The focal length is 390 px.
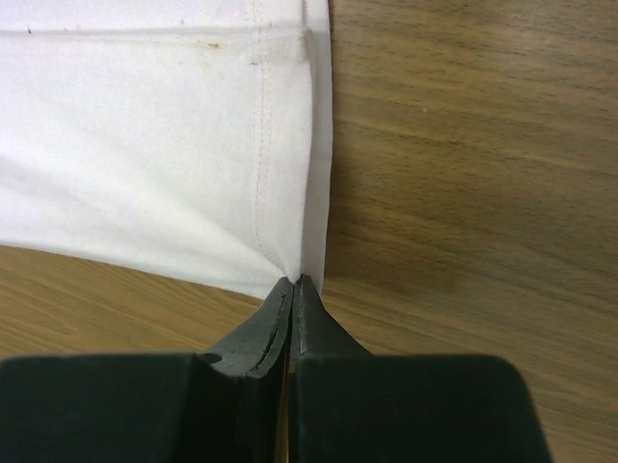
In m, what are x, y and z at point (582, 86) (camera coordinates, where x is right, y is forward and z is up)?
(0.082, 0.115, 0.043)

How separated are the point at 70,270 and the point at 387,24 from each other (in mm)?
211

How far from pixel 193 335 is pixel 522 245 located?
16.7 cm

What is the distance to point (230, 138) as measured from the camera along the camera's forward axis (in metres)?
0.154

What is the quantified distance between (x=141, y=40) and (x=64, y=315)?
0.592 feet

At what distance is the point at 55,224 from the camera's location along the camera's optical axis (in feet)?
0.662

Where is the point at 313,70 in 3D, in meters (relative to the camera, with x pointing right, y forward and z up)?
(0.002, 0.135, 0.056)

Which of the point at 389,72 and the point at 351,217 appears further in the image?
the point at 351,217

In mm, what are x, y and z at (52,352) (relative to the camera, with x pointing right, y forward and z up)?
(-177, 264, -83)

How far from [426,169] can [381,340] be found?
0.081 meters

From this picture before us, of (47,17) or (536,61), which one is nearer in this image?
(536,61)

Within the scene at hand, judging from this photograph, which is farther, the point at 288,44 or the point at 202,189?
the point at 202,189

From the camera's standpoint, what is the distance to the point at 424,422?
1.18 inches

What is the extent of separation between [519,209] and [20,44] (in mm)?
212

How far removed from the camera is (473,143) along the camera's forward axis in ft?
0.428

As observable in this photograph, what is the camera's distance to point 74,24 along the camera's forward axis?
0.155 m

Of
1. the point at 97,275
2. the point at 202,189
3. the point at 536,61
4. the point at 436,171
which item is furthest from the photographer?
the point at 97,275

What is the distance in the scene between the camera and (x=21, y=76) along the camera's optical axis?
17.1 cm

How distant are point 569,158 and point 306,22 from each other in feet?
0.318

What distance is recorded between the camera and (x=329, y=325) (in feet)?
0.308

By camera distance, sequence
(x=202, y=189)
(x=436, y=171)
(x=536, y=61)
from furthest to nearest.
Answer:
1. (x=202, y=189)
2. (x=436, y=171)
3. (x=536, y=61)

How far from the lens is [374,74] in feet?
0.430

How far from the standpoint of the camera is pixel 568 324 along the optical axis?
145 mm
